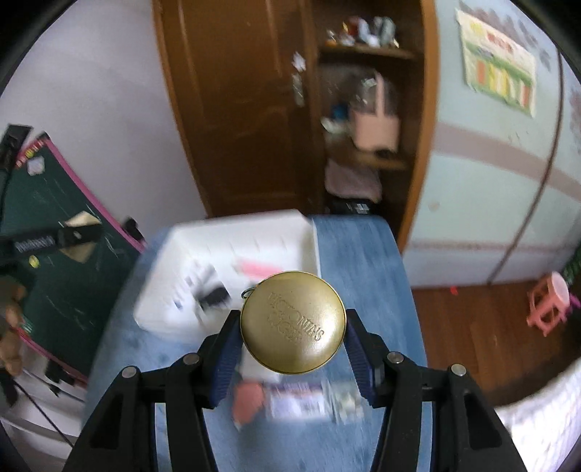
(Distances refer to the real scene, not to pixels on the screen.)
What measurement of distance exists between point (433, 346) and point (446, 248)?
471 mm

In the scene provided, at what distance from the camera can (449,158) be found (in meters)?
0.569

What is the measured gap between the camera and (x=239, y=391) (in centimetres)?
27.6

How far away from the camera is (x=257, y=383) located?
0.283m

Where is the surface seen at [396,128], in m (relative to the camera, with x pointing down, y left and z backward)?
(-0.465, -0.373, -0.663)

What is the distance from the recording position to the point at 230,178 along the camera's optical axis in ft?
4.609

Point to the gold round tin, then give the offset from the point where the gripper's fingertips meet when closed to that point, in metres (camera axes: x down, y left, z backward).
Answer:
[293, 322], offset (-0.006, 0.001, 0.029)

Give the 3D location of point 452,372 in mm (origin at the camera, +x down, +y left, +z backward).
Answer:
(44, -60, -60)

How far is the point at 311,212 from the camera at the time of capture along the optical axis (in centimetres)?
155.1

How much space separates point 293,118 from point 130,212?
0.984m

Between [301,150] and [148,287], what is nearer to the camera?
[148,287]

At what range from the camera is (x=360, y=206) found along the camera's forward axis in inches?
40.45

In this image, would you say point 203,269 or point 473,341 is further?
point 473,341

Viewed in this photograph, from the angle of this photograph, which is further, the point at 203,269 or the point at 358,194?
the point at 358,194

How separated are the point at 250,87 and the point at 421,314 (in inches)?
59.48

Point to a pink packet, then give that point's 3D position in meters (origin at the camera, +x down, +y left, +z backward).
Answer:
(247, 398), at (0.201, 0.066, -0.268)

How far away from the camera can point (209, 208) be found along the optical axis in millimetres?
1604

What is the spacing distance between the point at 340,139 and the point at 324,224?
1.807 feet

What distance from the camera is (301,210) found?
5.084ft

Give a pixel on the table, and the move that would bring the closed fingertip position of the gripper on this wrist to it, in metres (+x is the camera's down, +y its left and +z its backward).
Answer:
[363,254], offset (-0.040, -0.142, -0.319)
